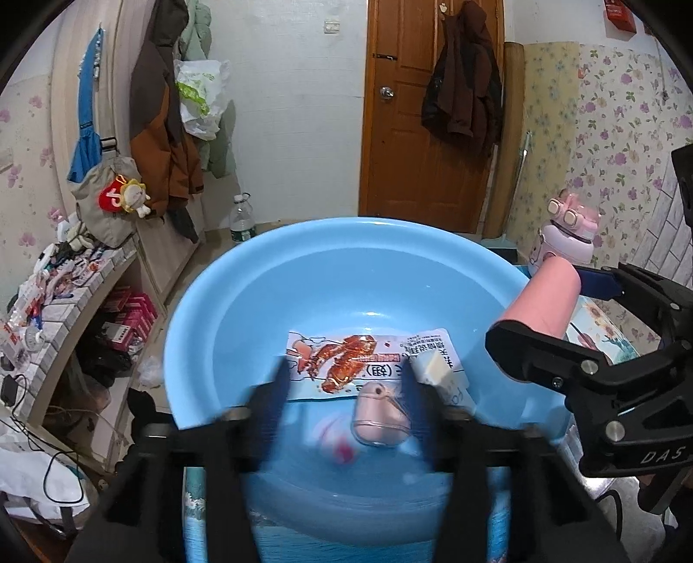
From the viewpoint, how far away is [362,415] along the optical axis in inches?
6.55

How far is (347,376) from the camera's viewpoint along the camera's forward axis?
0.680 feet

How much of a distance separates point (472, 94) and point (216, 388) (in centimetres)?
161.4

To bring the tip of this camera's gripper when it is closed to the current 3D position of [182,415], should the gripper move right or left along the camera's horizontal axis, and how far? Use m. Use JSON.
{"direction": "left", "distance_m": 0.068}

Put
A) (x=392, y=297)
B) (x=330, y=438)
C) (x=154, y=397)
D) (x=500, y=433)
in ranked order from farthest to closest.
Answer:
(x=154, y=397)
(x=392, y=297)
(x=330, y=438)
(x=500, y=433)

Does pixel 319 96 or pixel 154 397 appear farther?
pixel 319 96

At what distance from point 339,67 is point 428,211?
108.3 cm

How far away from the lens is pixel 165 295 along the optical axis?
1.04 m

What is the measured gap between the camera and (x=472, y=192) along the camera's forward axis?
160.3 cm

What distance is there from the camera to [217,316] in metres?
0.17

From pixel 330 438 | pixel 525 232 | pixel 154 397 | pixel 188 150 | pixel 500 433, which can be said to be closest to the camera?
pixel 500 433

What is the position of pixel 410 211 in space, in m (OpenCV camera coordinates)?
(0.425, -0.544, 1.662)

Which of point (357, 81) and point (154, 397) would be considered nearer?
point (154, 397)

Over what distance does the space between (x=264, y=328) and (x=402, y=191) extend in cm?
157.1

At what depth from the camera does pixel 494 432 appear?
0.07m

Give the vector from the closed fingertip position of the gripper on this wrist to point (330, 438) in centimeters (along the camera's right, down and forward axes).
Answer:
(-1.1, 6.9, 3.9)

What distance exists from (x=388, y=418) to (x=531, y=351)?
4.24 inches

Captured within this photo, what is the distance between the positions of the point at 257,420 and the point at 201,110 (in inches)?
42.52

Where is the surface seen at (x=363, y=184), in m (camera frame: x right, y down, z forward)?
(0.105, -0.663, 1.518)

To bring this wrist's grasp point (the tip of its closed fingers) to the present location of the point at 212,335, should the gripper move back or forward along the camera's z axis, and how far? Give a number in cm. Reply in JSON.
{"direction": "forward", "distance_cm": 2.5}

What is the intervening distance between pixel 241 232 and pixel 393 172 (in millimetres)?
982

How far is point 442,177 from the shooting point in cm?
152.5

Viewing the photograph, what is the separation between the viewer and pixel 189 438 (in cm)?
6.4

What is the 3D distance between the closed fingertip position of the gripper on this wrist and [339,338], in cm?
11.2

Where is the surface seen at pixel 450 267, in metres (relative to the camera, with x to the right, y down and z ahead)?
(0.098, -0.025, 0.235)

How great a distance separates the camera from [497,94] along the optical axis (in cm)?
101.9

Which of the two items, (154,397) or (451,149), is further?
(451,149)
